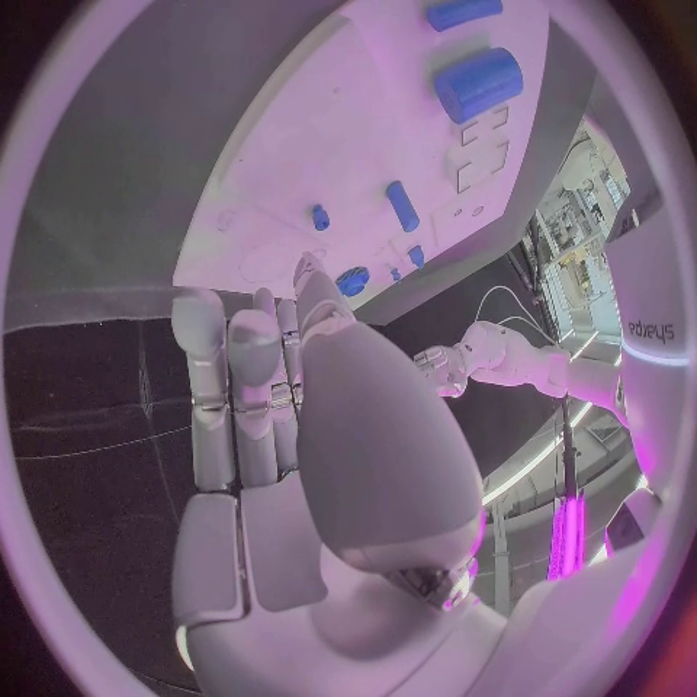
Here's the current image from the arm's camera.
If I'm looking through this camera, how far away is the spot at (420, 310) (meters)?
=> About 0.819 m.
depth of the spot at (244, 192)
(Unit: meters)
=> About 0.110 m.
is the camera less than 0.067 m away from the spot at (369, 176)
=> No.
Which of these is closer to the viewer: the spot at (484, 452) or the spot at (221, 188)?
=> The spot at (221, 188).
